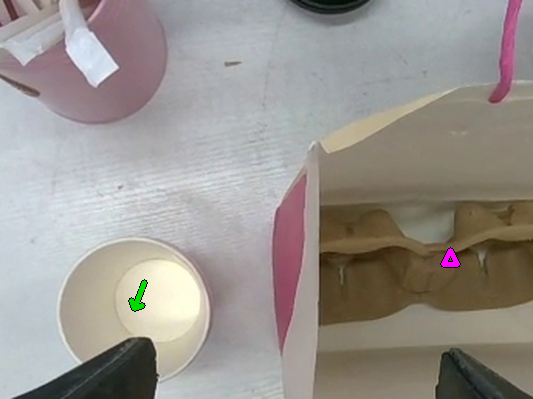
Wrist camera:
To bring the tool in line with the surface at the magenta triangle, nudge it right.
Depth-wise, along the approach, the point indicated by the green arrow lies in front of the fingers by eighteen centimetres.
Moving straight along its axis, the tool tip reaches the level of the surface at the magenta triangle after nineteen centimetres.
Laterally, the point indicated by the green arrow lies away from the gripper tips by thirteen centimetres left.
